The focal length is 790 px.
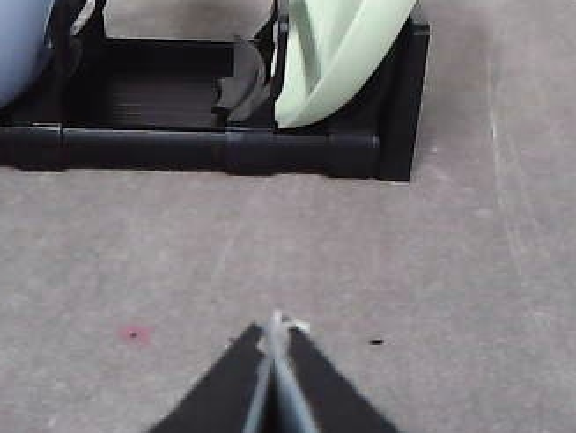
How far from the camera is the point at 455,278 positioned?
32.8 centimetres

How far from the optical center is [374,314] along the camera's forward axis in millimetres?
309

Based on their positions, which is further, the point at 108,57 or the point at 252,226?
the point at 108,57

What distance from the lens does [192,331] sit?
297 millimetres

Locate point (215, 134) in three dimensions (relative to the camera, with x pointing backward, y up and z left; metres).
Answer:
(-0.376, 0.039, 0.034)

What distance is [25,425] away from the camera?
10.22 inches

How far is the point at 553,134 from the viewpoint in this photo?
0.427 metres

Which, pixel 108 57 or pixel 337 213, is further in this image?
pixel 108 57

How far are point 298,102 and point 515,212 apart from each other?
0.112 meters

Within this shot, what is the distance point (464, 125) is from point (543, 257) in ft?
0.377

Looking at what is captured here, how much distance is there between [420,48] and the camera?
34.6 centimetres

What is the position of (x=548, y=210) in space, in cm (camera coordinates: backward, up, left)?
(-36.9, 0.3, -12.1)

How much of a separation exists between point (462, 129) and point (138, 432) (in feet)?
0.823

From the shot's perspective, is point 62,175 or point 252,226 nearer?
point 252,226

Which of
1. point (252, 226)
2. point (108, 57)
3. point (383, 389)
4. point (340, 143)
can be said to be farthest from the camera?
point (108, 57)

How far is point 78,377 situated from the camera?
277 mm

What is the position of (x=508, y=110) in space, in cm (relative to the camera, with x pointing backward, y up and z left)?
(-44.8, 6.0, -12.4)

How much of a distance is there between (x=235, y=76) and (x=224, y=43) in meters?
0.034

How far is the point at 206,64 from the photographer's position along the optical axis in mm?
460

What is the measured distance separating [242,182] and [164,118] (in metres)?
0.067

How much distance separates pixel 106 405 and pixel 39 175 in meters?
0.149

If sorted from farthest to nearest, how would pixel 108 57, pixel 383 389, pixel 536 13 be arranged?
1. pixel 536 13
2. pixel 108 57
3. pixel 383 389

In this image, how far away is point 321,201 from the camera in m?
0.370
